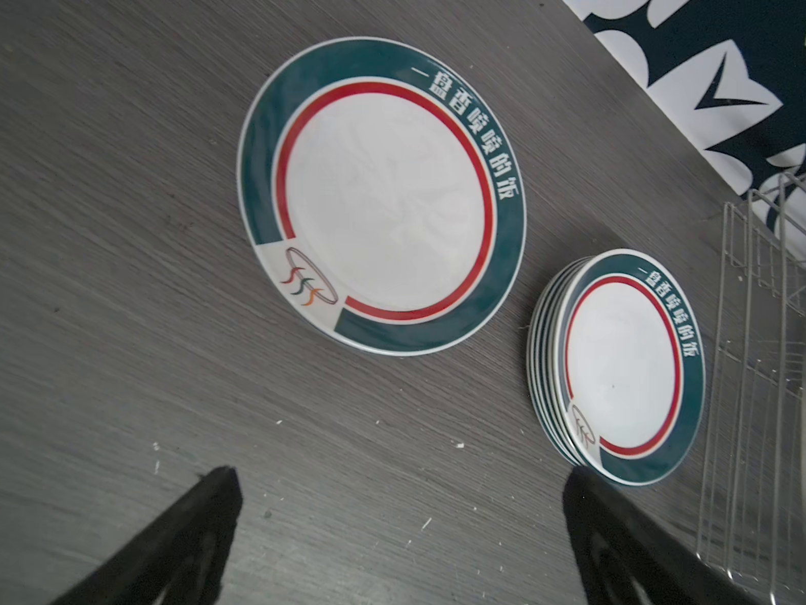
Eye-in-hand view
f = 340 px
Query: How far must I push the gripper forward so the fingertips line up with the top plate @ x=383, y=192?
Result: Approx. 0.186 meters.
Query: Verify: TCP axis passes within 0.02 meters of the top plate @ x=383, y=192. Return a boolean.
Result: false
